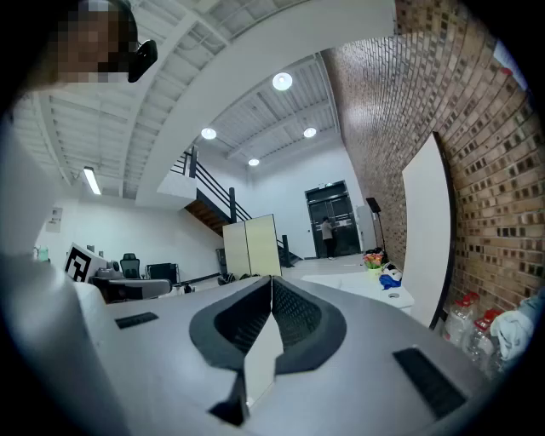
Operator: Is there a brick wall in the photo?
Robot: Yes, on the right.
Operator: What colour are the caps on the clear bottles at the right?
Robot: Red.
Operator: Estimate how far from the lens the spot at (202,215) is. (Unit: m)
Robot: 4.30 m.
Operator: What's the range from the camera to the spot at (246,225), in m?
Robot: 3.48 m.
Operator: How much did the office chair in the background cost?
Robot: The photo can't tell us that.
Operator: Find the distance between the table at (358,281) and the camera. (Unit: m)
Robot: 0.81 m.
